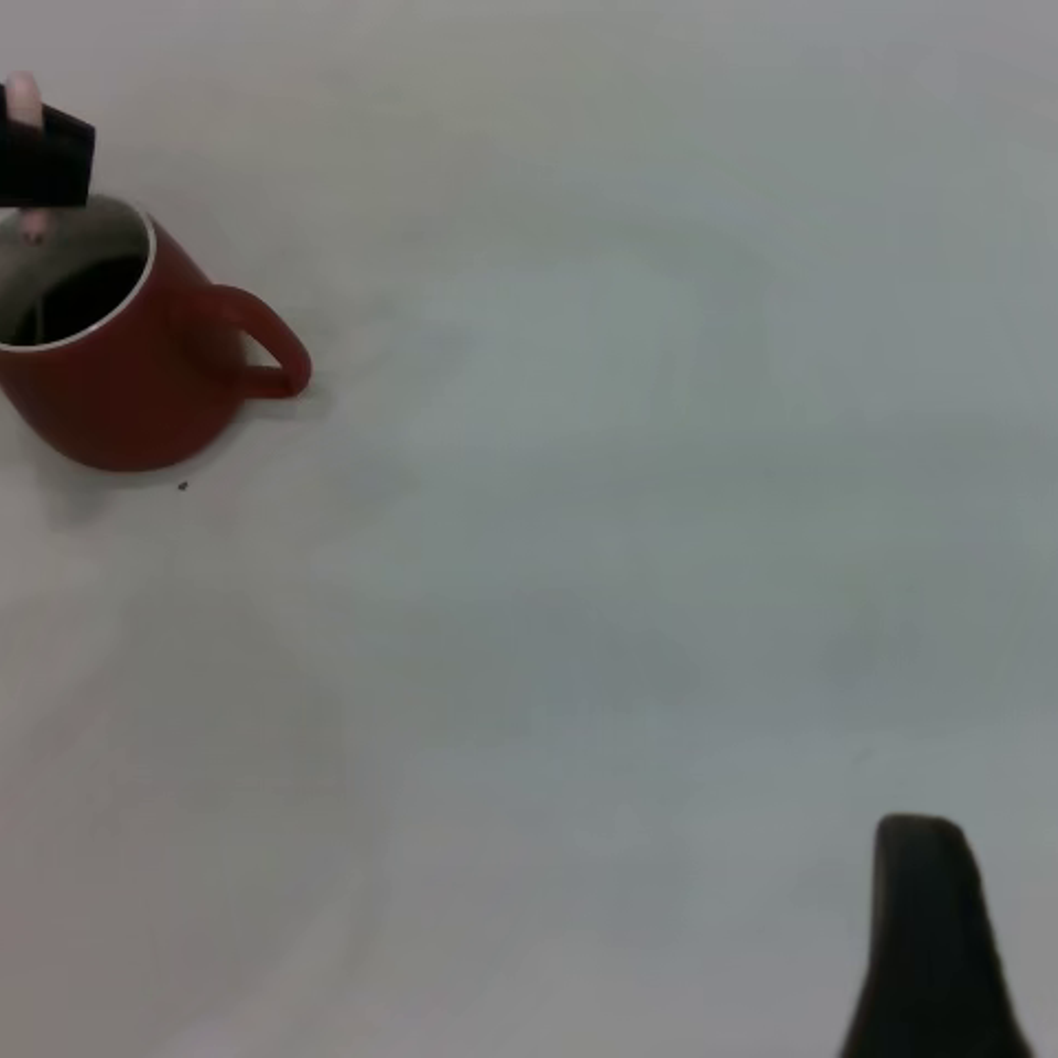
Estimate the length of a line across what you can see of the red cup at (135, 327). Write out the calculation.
Actual size ≈ 10.0 cm
Endpoints: (49, 443), (189, 255)
Size in pixels = √((189 − 49)² + (443 − 255)²) = 234 px
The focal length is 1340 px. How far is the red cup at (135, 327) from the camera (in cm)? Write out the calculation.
Distance from the camera = focal length × actual size ÷ size in pixels = 1340 × 10.0 ÷ 234 = 57.3 cm
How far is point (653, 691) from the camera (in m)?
0.523
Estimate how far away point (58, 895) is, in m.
0.494
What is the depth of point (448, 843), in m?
0.496
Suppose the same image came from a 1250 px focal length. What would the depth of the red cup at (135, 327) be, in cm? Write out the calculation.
Distance from the camera = focal length × actual size ÷ size in pixels = 1250 × 10.0 ÷ 234 = 53.4 cm
